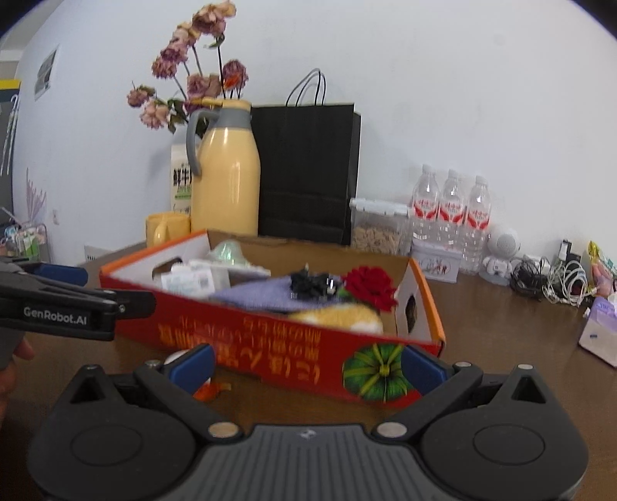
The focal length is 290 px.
**Question:** is the black paper bag located at <309, 147> down or up from the red flower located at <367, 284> in the photo? one word answer
**Answer:** Up.

**Question:** Which vertical direction in the frame gets the red cardboard box located at <288, 353> over to the black paper bag located at <309, 147>?
**Answer:** Up.

**Question:** Okay, so there's the black paper bag located at <309, 147>. Is the red flower closer to the camera than that, or farther?
**Answer:** Closer.

**Question:** Looking at the black paper bag located at <309, 147>, would the red cardboard box located at <288, 353> have to come closer to the camera or go farther from it to end up there?
**Answer:** Farther.

**Question:** width of the red flower less than 3 centimetres? Write 1 for yes and 0 for no.
**Answer:** 0

